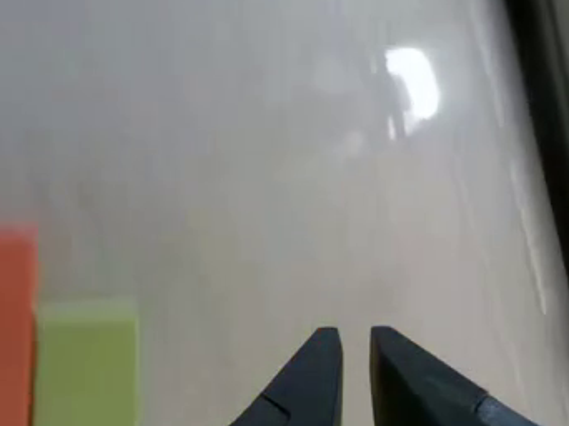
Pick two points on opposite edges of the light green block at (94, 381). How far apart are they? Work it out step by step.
True size ~ 2.8 cm
Opposite edges: (34, 381), (138, 381)
Apparent size = 138 - 34 = 104 px
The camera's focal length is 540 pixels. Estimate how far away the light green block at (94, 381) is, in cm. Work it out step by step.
Distance = focal length * true size / apparent size = 540 * 2.8 / 104 = 14.5 cm
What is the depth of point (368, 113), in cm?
23.4
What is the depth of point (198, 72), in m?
0.190
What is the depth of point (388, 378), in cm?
9.0
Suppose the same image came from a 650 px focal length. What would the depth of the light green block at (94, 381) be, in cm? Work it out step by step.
Distance = focal length * true size / apparent size = 650 * 2.8 / 104 = 17.5 cm
